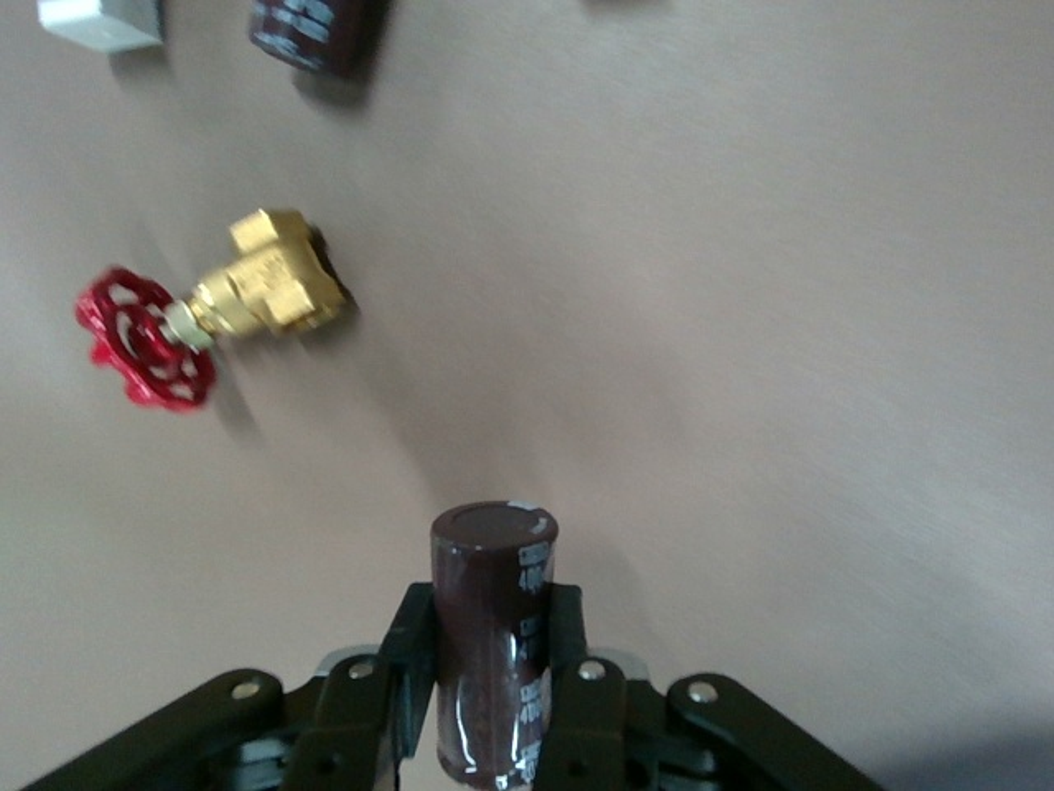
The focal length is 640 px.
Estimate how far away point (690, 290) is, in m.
0.19
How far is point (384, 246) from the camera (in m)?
0.21
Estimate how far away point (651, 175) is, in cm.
18.8
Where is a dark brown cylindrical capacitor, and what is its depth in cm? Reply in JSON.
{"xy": [313, 33], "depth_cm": 18.2}
